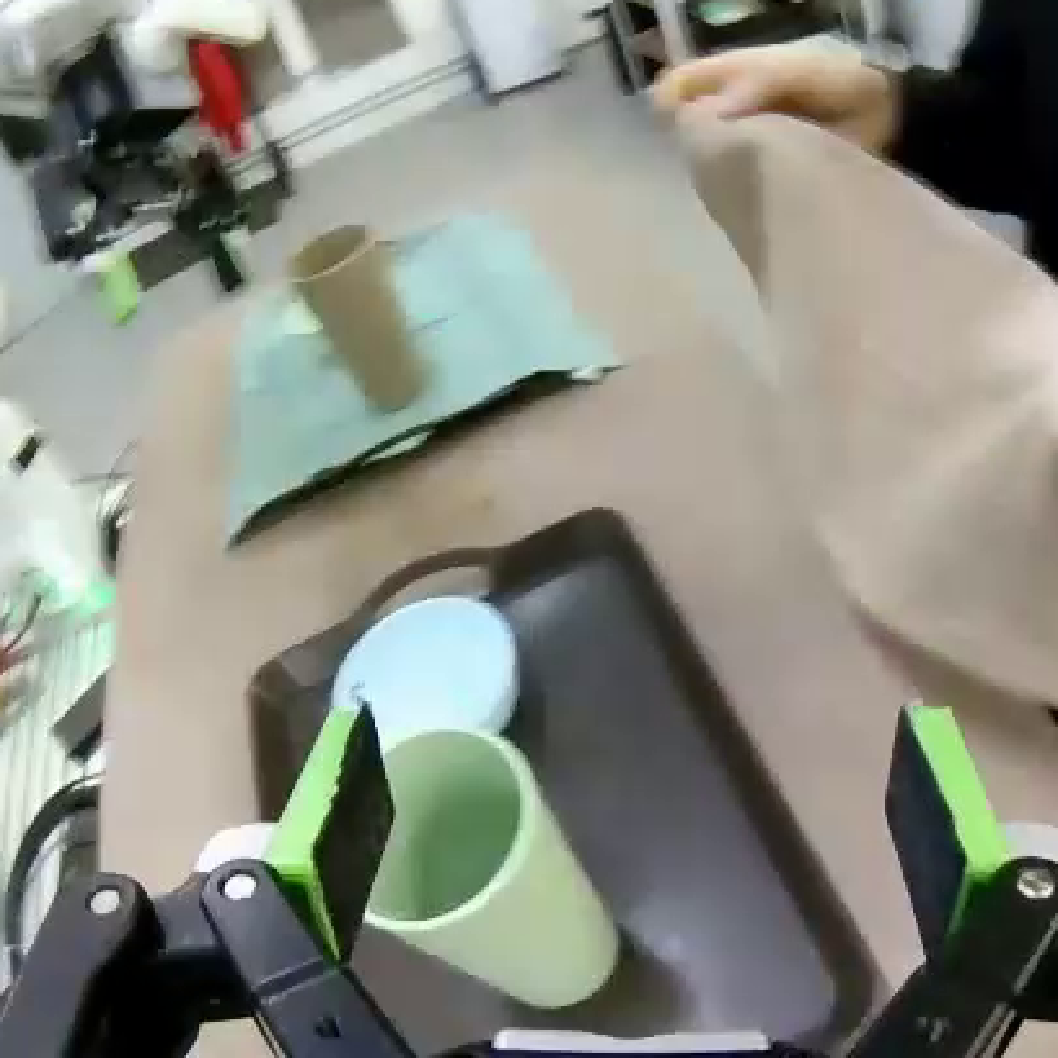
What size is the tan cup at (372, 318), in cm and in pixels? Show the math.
True size ≈ 16.5 cm
Endpoints: (321, 236), (419, 392)
Size in pixels = √((419 − 321)² + (392 − 236)²) = 184 px
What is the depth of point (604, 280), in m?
0.904
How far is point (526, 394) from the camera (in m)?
0.803
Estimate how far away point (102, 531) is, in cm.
103.9
